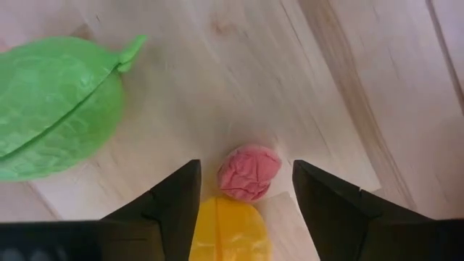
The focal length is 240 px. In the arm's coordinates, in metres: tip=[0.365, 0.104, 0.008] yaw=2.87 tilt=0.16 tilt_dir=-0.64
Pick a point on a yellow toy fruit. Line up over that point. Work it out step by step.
Yellow toy fruit: at (228, 231)
Spot straight below the gripper: (254, 170)
Error right in the picture ≈ -0.010 m
Error up in the picture ≈ -0.021 m
Picture right, in the arm's axes = (cos(yaw), sin(yaw)) = (cos(2.87), sin(2.87)) = (-0.963, 0.268)
Picture up, in the arm's axes = (-sin(yaw), cos(yaw)) = (-0.268, -0.963)
Move = error right * picture right + error up * picture up = -0.010 * (-0.963, 0.268) + (-0.021) * (-0.268, -0.963) = (0.015, 0.018) m
Target = tip + move = (0.365, 0.104) + (0.015, 0.018) = (0.380, 0.122) m
Distance to move = sqrt(0.015^2 + 0.018^2) = 0.023 m
Lined up already (within 0.02 m)? 0.023 >= 0.02, so no
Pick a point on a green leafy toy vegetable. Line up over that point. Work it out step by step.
Green leafy toy vegetable: at (55, 105)
Spot straight below the gripper: (254, 170)
Error right in the picture ≈ -0.067 m
Error up in the picture ≈ 0.034 m
Picture right, in the arm's axes = (cos(yaw), sin(yaw)) = (cos(2.87), sin(2.87)) = (-0.963, 0.268)
Picture up, in the arm's axes = (-sin(yaw), cos(yaw)) = (-0.268, -0.963)
Move = error right * picture right + error up * picture up = -0.067 * (-0.963, 0.268) + 0.034 * (-0.268, -0.963) = (0.055, -0.051) m
Target = tip + move = (0.365, 0.104) + (0.055, -0.051) = (0.420, 0.053) m
Distance to move = sqrt(0.055^2 + (-0.051)^2) = 0.075 m
Lined up already (within 0.02 m)? 0.075 >= 0.02, so no
